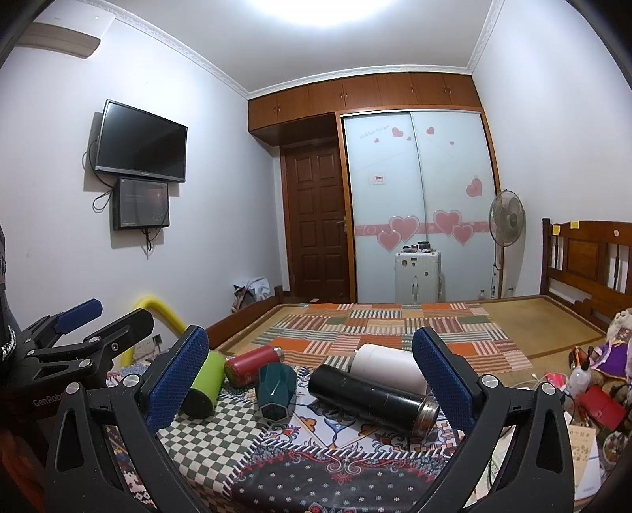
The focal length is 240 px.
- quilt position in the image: (395, 328)
